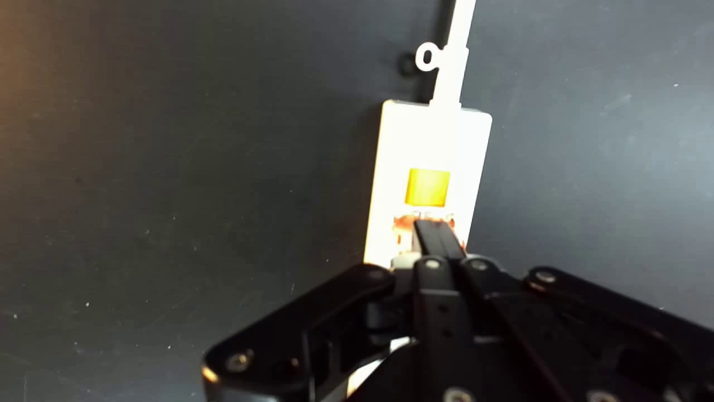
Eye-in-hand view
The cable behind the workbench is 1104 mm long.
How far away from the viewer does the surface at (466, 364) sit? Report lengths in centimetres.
7.7

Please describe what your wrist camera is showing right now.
A black gripper reaches in from the bottom of the view, over a flat white object lying on a dark surface. The object has a yellow square on it and a narrower white strip with a small loop at its far end. The dark surface is dotted with small specks and has a soft sheen on the right.

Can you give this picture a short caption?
A black gripper over a flat white object with a yellow square on a dark surface.

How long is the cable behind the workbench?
The cable behind the workbench is 1104 mm long.

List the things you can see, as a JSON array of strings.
["black gripper", "flat white object with a yellow square and a small loop", "dark surface"]

